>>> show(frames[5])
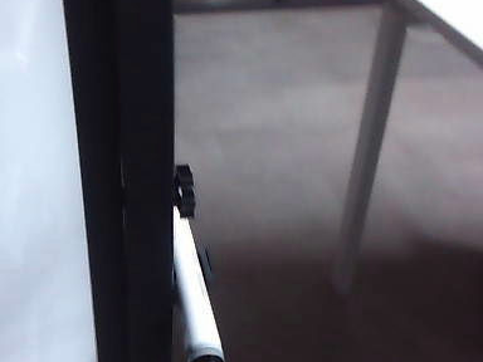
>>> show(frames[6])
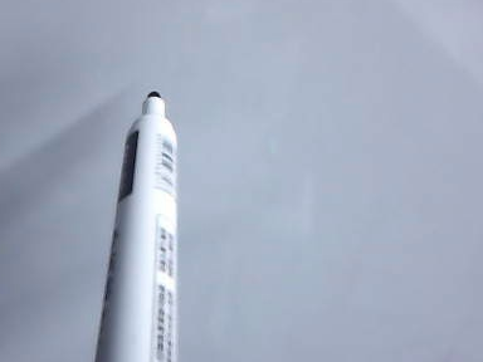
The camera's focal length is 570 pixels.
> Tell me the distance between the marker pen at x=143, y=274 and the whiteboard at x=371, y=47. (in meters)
0.16 meters
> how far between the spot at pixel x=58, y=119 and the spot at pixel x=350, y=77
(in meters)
0.13 meters
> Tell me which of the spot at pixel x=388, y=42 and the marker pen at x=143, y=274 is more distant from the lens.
the spot at pixel x=388, y=42
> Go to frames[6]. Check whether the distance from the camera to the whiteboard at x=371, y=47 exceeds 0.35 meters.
no
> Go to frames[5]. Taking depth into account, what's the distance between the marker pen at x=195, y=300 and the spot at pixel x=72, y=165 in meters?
0.09 meters
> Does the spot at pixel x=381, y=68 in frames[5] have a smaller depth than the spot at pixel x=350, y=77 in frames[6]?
no
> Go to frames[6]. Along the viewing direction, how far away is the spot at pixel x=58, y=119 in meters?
0.25 meters
